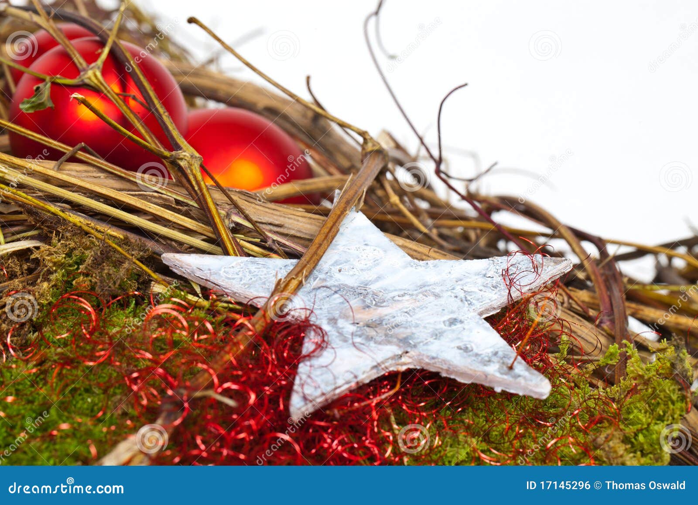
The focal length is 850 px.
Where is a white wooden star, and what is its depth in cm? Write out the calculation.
Position in the image: (389, 312)
Edge pixels: (162, 259), (548, 382)
Size in the image = √((548 - 162)² + (382 - 259)²) = 405 px
Physical size ≈ 8.4 cm
Distance from the camera = focal length × physical size / size in the image = 850 × 8.4 / 405 = 17.6 cm
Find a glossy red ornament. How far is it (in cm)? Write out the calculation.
Position in the image: (82, 118)
Edge pixels: (10, 112), (183, 100)
Size in the image = √((183 - 10)² + (112 - 100)²) = 173 px
Physical size ≈ 4.3 cm
Distance from the camera = focal length × physical size / size in the image = 850 × 4.3 / 173 = 21.1 cm
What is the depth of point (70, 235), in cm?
19.1
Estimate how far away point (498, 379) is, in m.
0.160
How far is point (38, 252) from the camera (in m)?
0.190
